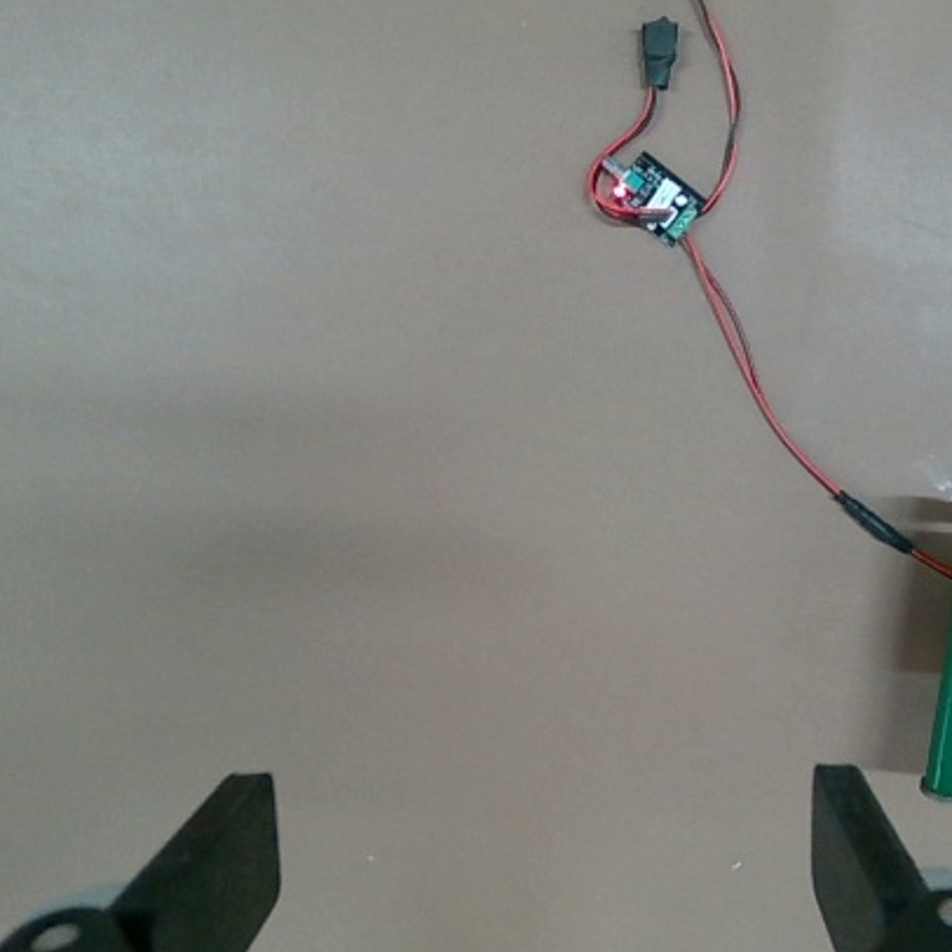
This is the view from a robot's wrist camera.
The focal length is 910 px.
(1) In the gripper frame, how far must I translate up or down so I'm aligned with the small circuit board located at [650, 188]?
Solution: 0.182 metres up.
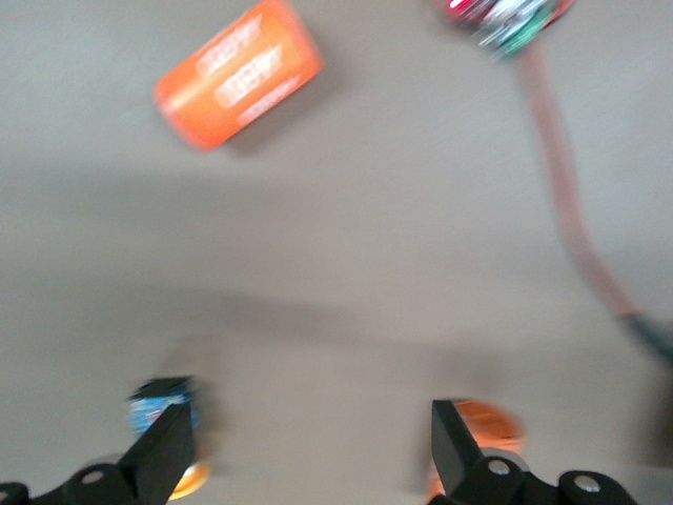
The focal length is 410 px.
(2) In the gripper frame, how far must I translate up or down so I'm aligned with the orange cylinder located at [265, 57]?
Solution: 0.162 metres up.
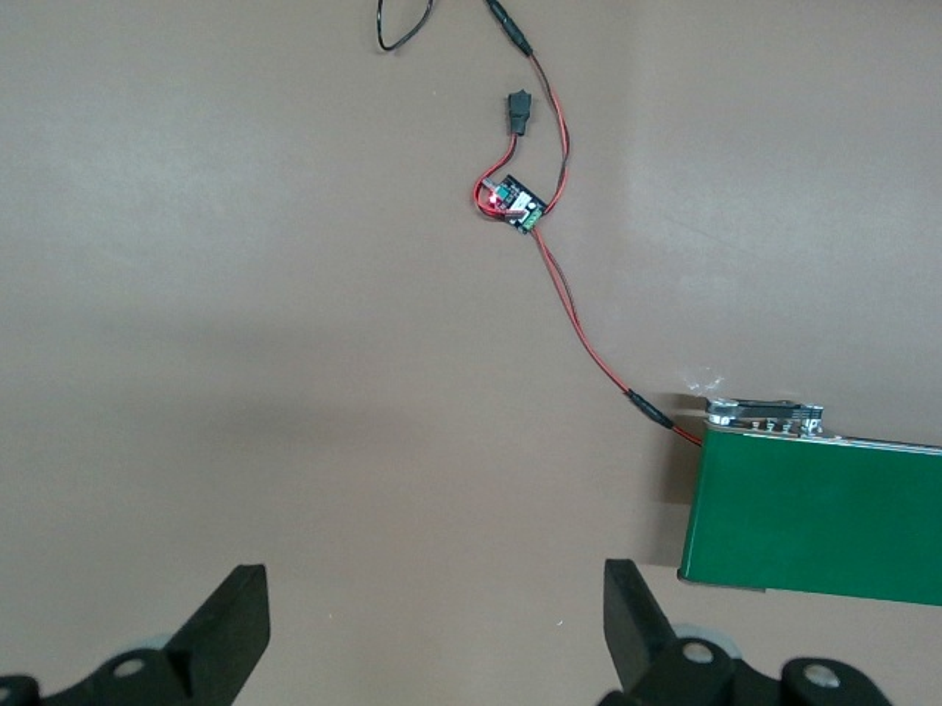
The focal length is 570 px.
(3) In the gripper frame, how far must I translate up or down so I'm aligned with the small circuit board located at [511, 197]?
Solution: 0.182 metres up.
